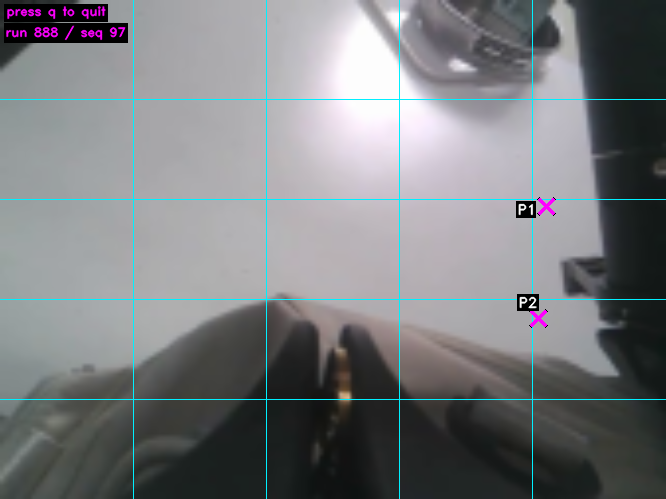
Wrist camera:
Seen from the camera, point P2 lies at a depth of 0.461 m.
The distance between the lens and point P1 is 0.560 m.
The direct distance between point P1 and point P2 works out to 0.152 m.
